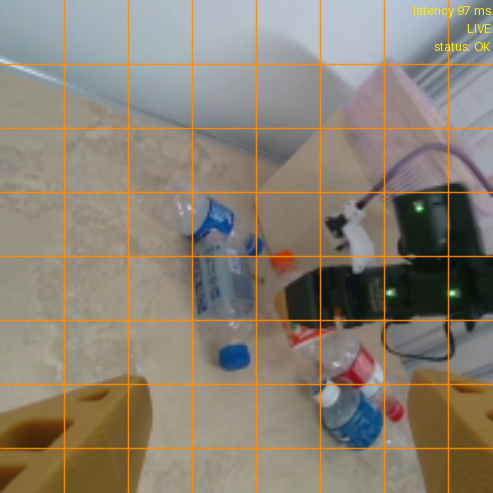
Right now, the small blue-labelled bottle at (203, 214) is 40.8 cm from the gripper tips.
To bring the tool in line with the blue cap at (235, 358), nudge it left.
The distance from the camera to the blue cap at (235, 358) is 41.9 cm.
